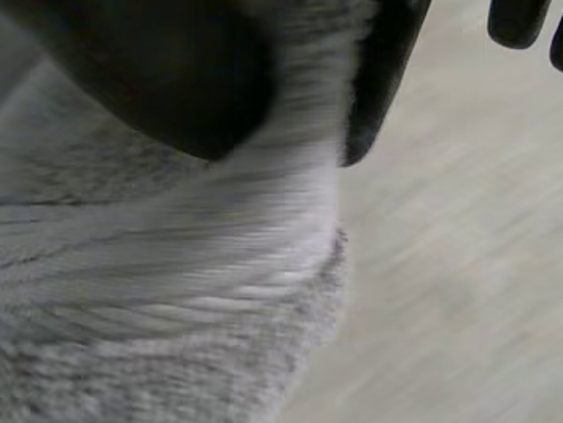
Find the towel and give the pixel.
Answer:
(113, 379)

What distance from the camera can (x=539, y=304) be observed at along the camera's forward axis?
61.3 centimetres

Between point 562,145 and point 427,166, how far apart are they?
0.493ft

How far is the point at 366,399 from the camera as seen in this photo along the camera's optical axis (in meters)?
0.592

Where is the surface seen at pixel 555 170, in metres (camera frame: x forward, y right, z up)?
(0.639, 0.289, 0.043)

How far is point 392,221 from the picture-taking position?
627 mm

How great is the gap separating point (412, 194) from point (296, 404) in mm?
236

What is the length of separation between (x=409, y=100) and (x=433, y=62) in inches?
2.04

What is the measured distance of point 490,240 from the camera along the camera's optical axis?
62.3 centimetres

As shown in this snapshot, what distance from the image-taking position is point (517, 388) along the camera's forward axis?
0.596m

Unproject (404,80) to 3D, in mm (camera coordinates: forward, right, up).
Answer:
(658, 131, 139)

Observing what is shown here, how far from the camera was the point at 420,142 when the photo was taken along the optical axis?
64.4 cm

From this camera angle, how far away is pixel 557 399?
595 millimetres

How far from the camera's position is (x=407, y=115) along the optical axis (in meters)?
0.649

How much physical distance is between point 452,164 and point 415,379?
22.0cm
